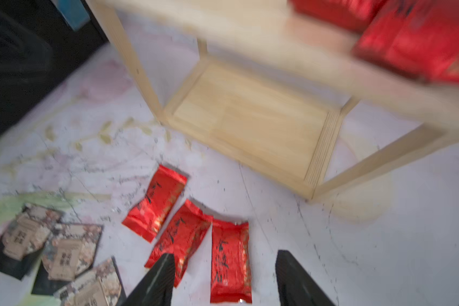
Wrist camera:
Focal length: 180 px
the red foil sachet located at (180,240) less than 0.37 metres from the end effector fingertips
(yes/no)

Yes.

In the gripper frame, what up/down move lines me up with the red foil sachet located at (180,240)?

Down 0.118 metres.

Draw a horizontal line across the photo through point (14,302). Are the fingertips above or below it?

Above.

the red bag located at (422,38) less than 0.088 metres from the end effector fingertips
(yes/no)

No.

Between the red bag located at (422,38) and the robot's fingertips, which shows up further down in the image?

The robot's fingertips.

